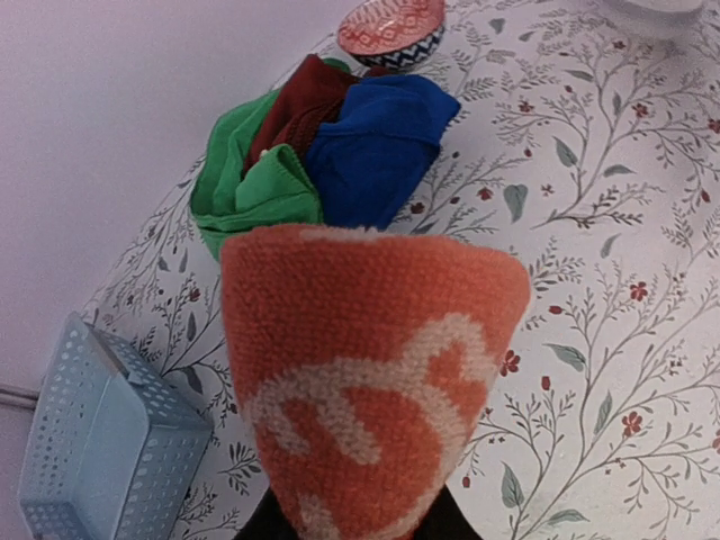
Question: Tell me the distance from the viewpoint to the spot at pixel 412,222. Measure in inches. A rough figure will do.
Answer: about 12 in

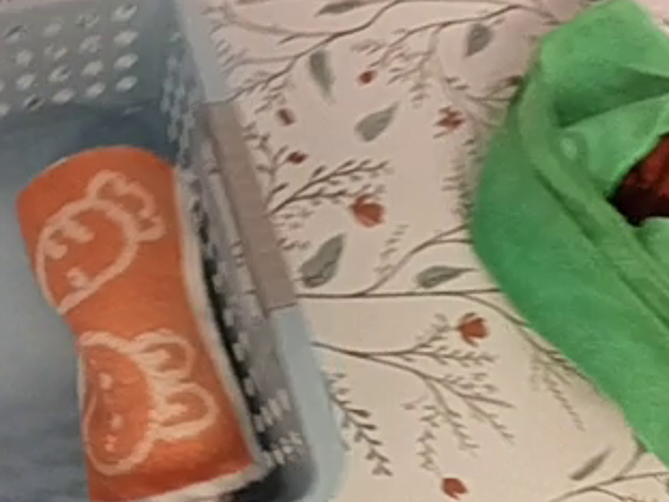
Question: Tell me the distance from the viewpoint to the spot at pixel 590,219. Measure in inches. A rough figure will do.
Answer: about 12 in

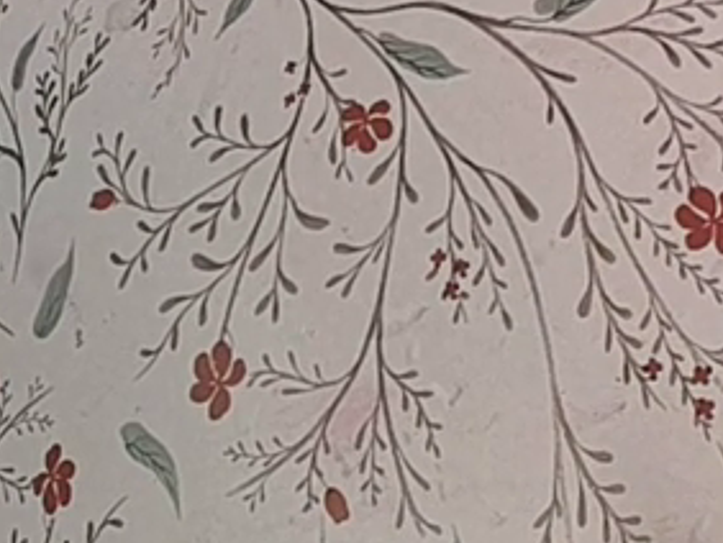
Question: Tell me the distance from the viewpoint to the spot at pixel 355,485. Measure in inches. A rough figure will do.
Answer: about 7 in

